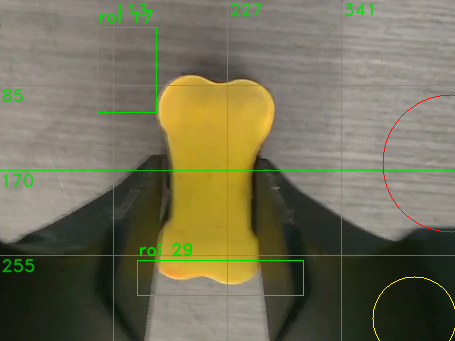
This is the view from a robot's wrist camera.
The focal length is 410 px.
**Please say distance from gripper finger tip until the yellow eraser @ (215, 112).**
2.7 centimeters away.

